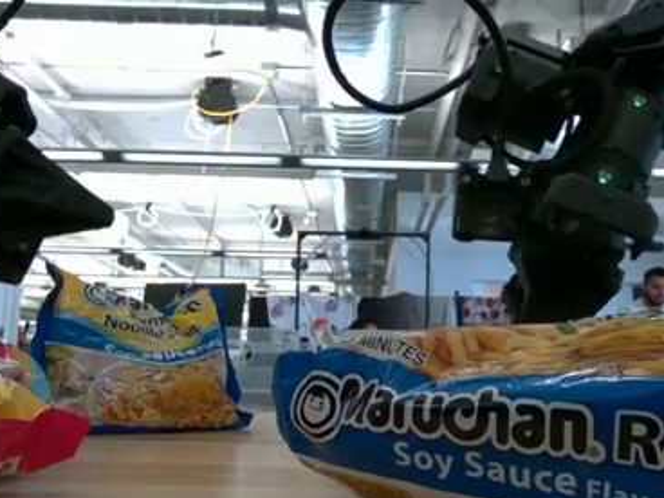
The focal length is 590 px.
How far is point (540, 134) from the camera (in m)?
0.384
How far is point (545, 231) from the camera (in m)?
0.361
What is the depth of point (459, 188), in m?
0.367
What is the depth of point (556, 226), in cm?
36.1
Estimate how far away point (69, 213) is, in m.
0.399
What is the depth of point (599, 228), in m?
0.287
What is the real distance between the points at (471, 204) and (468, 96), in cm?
7.6
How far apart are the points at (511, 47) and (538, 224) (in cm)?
16.6
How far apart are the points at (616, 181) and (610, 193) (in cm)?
8.0
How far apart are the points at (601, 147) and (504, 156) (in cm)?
6.5
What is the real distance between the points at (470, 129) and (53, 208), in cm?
28.6
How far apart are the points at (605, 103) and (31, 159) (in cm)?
37.9
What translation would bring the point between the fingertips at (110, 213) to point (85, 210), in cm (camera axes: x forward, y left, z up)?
-1.2, 1.2, 0.0
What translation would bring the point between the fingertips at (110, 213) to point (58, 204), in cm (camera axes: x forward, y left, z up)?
-2.1, 2.6, 0.2
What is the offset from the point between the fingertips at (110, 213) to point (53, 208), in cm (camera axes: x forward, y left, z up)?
-2.3, 2.8, -0.1
